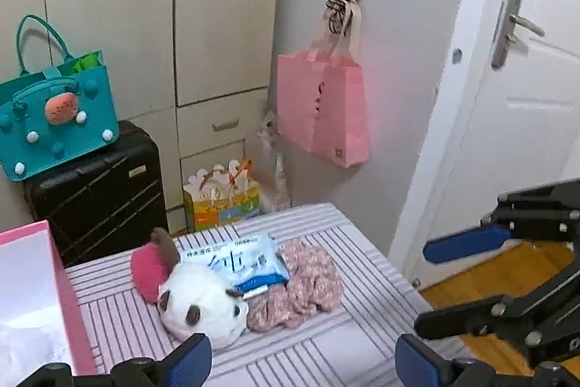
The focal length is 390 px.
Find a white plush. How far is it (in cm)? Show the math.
Position in the image: (191, 284)
Edge pixels: (165, 281), (237, 338)
Size in the image = sqrt((237 - 165)**2 + (338 - 281)**2) = 92 px
Physical size ~ 8.1 cm
Distance from the camera = focal length * physical size / size in the image = 390 * 8.1 / 92 = 34.3 cm
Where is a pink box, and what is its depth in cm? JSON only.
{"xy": [11, 279], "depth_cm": 31.0}
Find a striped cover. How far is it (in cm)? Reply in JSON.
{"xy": [322, 383], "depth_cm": 34.8}
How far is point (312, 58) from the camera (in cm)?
97.3
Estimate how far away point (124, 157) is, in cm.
85.6
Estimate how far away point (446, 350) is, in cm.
39.0
